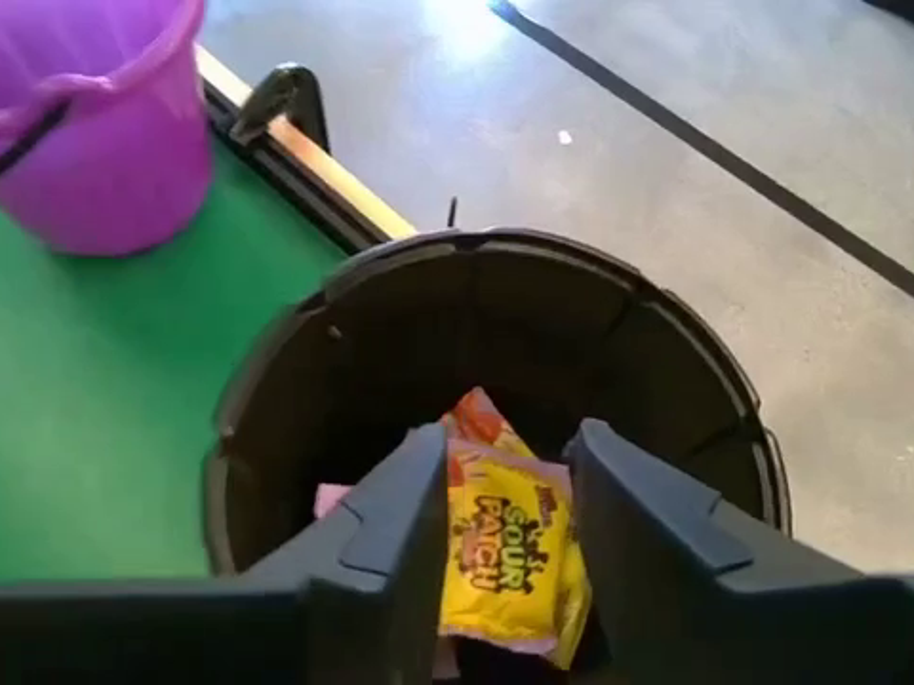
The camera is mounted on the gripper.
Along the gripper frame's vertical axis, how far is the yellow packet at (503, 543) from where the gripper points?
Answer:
down 115 mm
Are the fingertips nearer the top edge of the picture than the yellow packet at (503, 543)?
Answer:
yes
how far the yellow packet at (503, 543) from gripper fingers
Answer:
166 mm
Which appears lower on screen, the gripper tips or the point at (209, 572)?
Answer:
the point at (209, 572)
